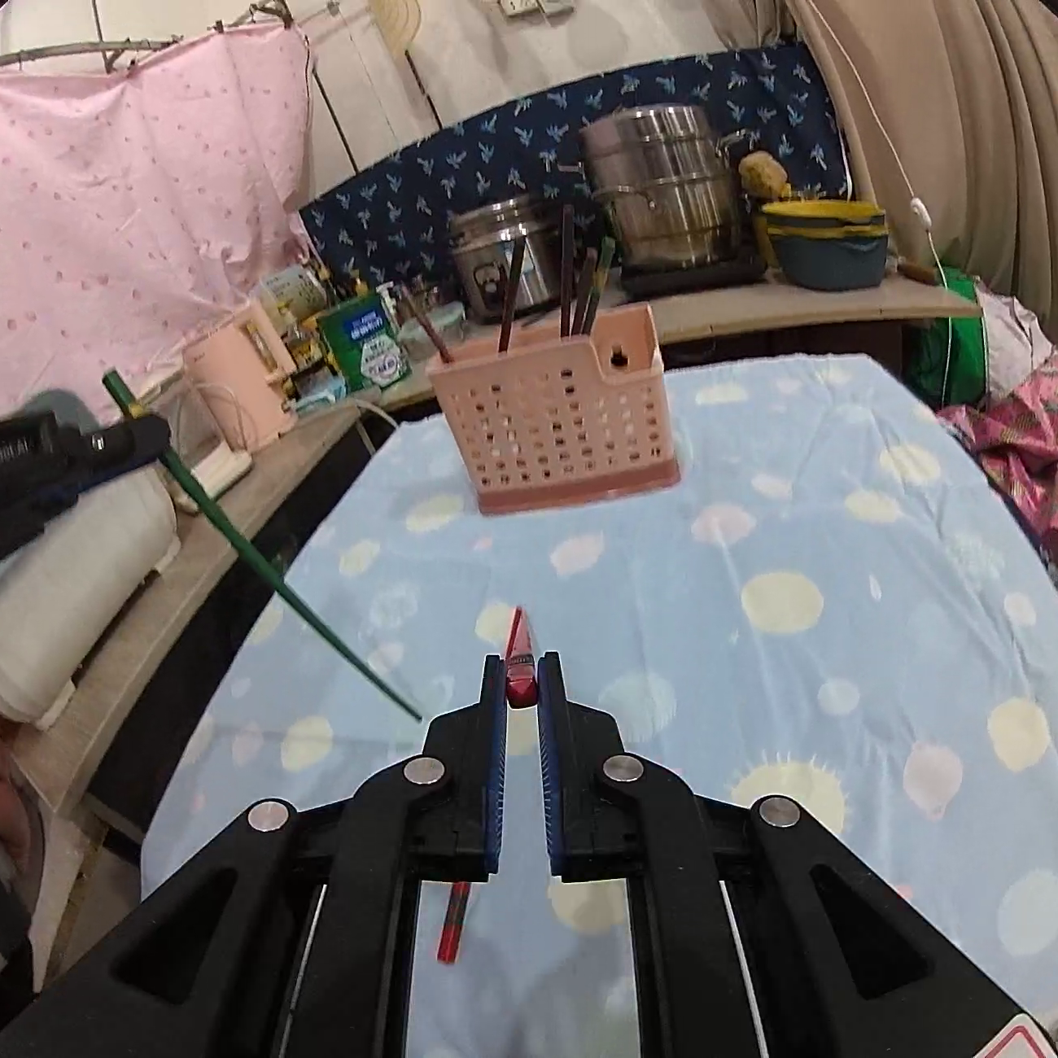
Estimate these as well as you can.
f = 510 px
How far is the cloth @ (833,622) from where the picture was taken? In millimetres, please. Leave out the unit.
256

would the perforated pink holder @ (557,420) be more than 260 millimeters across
no

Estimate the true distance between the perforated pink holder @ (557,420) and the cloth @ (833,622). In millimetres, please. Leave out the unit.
251

